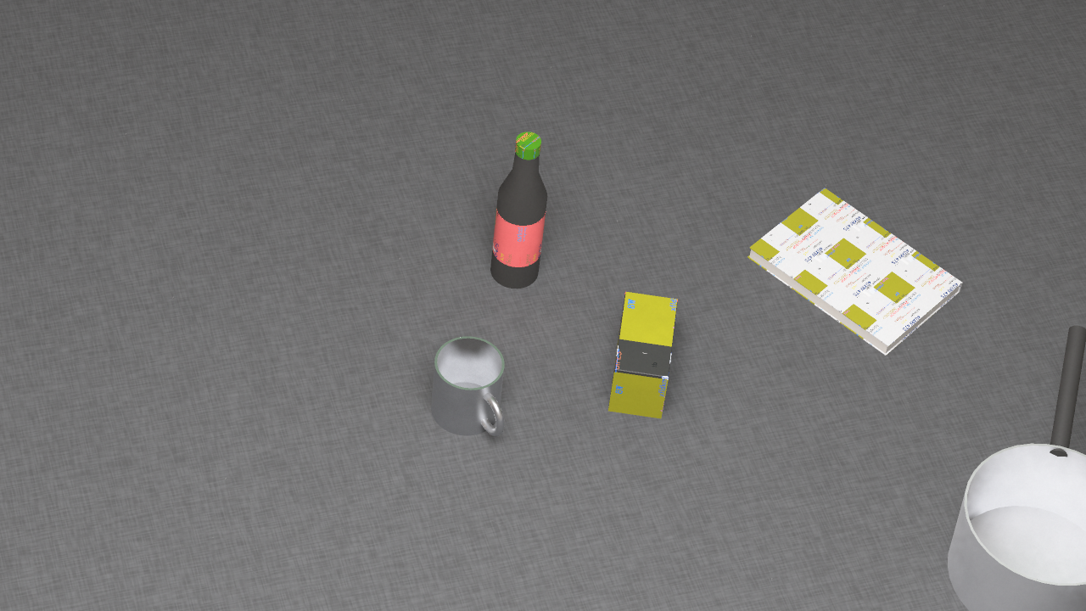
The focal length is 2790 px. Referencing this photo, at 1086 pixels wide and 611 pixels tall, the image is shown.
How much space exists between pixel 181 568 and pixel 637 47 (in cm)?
104.1

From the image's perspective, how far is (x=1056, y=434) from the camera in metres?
3.218

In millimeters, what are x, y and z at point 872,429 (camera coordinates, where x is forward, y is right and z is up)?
(3351, 396, -149)

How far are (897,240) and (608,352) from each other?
418 mm

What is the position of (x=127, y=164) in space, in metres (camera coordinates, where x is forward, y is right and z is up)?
(3.539, -0.527, 0.179)

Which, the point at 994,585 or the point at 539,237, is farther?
the point at 539,237

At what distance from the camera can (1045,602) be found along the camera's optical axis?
122.21 inches

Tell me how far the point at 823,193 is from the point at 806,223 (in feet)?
0.200

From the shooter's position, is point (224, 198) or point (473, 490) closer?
point (473, 490)

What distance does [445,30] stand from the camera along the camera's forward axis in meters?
3.749

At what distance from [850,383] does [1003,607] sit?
384 mm

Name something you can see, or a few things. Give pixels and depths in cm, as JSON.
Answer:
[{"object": "mug", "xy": [468, 387], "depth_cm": 333.8}, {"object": "box", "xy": [643, 355], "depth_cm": 329.5}]

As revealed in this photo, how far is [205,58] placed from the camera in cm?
367.6

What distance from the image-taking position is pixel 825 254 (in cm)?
350.9

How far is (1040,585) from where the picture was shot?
3.082 metres

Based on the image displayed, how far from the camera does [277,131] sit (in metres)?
3.599

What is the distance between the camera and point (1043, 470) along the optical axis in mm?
3238

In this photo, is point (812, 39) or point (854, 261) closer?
point (854, 261)
